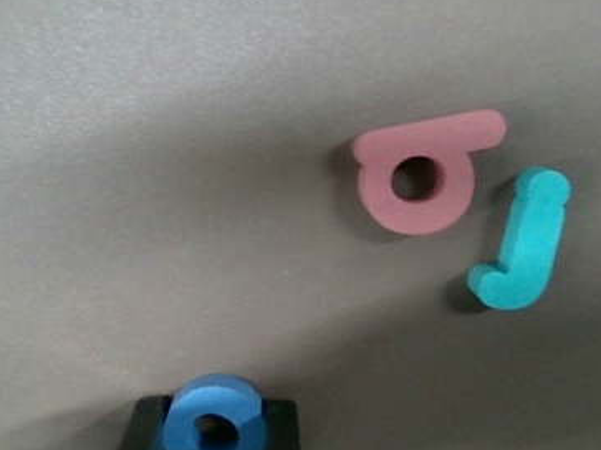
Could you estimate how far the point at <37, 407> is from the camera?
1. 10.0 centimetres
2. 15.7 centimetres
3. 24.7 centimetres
2.
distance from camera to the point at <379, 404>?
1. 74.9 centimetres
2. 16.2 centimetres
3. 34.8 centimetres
2.
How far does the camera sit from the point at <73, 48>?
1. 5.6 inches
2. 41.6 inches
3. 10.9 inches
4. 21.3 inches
1.
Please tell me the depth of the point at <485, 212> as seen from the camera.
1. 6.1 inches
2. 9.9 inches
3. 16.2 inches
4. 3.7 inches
1.
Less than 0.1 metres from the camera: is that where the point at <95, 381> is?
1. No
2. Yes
1.
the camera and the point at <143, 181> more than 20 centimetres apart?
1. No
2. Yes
1.
